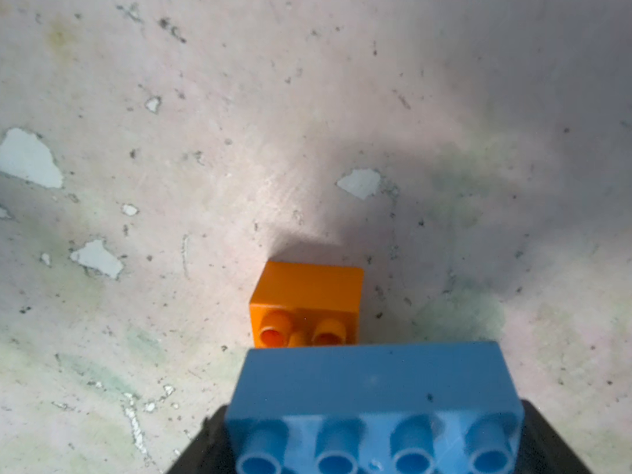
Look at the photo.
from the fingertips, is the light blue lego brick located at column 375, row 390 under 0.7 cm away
no

